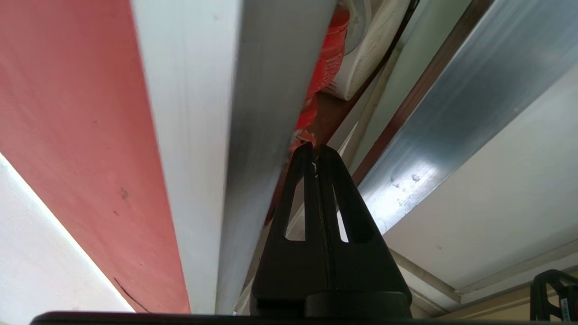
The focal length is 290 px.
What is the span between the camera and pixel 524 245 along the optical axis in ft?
2.802

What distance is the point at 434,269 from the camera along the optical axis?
110.4 centimetres

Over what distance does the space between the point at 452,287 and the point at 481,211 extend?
1.437 feet

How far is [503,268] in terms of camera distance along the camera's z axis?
36.76 inches

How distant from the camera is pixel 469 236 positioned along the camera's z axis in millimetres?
920

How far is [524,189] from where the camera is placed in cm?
76.2

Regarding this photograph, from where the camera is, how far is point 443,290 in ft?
3.657

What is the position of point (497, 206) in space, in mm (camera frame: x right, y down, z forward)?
(577, 116, 813)

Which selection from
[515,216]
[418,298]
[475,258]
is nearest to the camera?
[515,216]

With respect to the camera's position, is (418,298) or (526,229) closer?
(526,229)

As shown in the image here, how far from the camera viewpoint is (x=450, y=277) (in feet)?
3.554

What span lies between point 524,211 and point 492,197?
92mm

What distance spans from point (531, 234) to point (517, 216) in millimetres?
76

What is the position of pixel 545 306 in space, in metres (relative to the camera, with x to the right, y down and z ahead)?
(0.361, 0.200, 0.414)

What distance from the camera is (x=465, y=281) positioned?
41.51 inches

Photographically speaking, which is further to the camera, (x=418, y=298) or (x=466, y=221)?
(x=418, y=298)

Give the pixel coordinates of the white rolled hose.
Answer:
(370, 50)

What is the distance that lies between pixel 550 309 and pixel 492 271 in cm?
64.8
